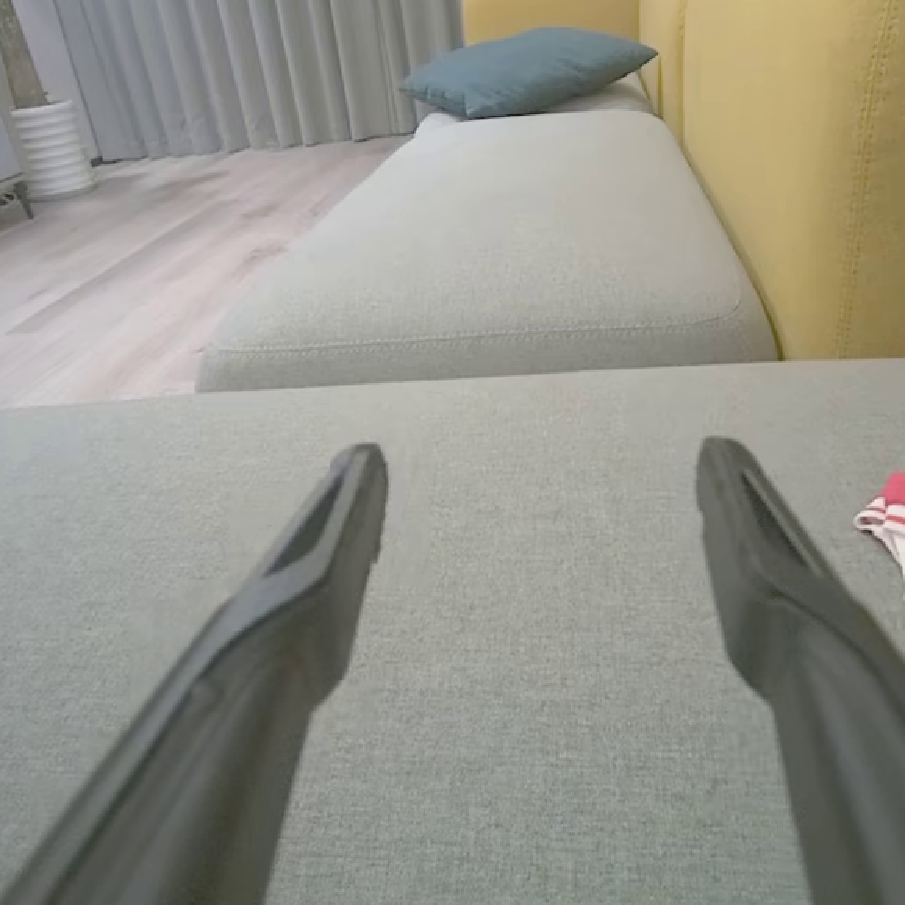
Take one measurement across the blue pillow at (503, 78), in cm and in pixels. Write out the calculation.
Real size ≈ 52.1 cm
Edges: (421, 101), (639, 43)
Size in pixels = sqrt((639 - 421)^2 + (101 - 43)^2) = 226 px
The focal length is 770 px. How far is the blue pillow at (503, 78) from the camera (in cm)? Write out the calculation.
Depth = focal length * real size / size in pixels = 770 * 52.1 / 226 = 177.5 cm
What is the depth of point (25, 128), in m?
3.012
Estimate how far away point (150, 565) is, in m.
0.367
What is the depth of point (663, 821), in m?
0.237
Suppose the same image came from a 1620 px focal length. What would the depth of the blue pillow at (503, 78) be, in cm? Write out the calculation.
Depth = focal length * real size / size in pixels = 1620 * 52.1 / 226 = 373.5 cm
